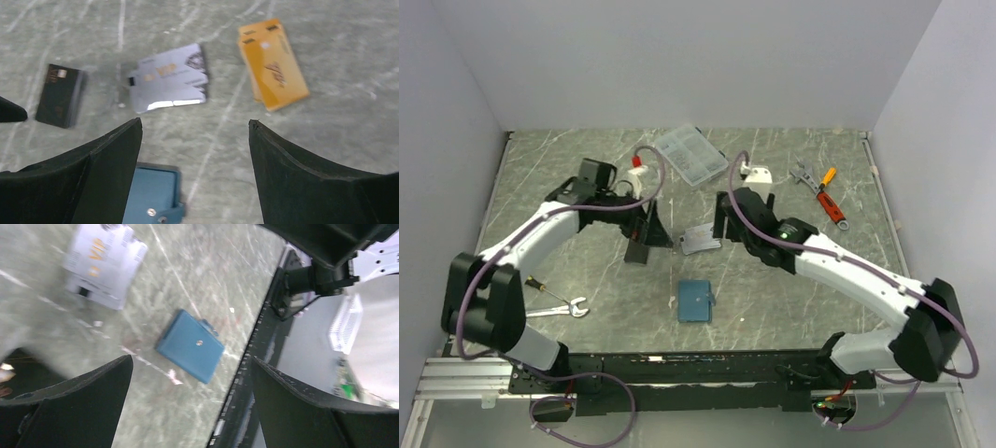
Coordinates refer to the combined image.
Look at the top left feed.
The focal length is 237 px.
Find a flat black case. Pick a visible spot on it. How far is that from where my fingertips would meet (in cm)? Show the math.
Where the fingertips would meet: at (193, 123), depth ≈ 14.9 cm
Flat black case: at (60, 95), depth ≈ 33.9 cm
Ahead = object depth - fingertip depth = 33.9 - 14.9 = 19.0 cm
Right of the fingertips ≈ -20.0 cm
Down from the fingertips ≈ -1.7 cm
Straight-line distance = √(ahead² + right² + down²) = √(19.0² + (-20.0)² + (-1.7)²) = 27.6 cm
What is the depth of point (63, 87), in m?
0.339
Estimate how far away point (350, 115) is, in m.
0.293
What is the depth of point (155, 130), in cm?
32.7
